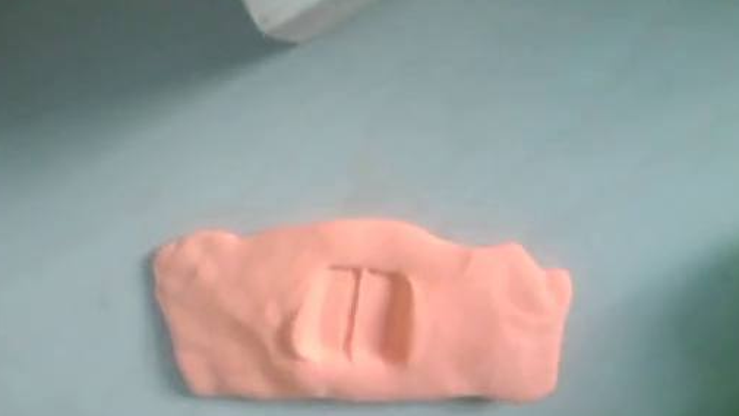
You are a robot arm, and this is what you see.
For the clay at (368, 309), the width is 4 cm.
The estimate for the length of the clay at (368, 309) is 9 cm.
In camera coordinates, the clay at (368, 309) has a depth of 16 cm.
